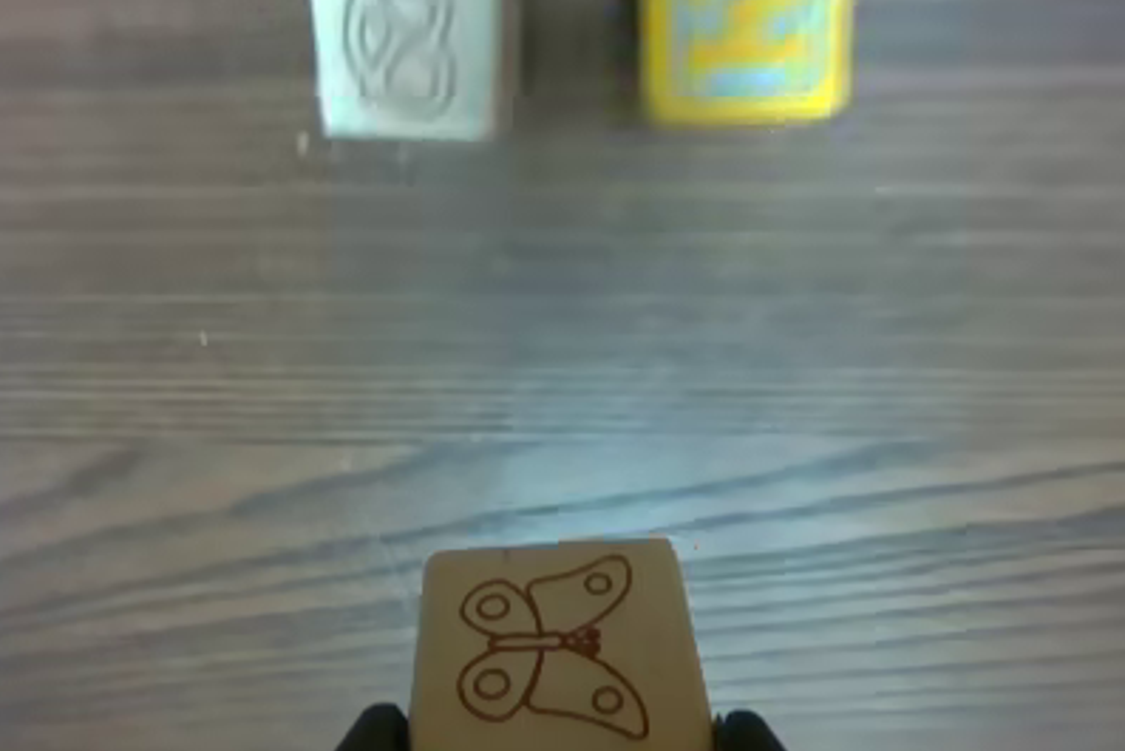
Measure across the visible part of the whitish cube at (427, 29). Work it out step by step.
Actual size ≈ 3.2 cm
Edges: (313, 29), (517, 29)
Size in the image = 517 - 313 = 204 px
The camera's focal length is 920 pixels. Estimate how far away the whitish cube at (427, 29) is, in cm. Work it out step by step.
Distance from the camera = focal length · actual size / size in the image = 920 · 3.2 / 204 = 14.4 cm
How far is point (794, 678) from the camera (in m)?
0.241
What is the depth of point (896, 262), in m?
0.188
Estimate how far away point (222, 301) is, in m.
0.202
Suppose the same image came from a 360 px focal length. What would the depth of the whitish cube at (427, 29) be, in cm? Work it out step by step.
Distance from the camera = focal length · actual size / size in the image = 360 · 3.2 / 204 = 5.6 cm
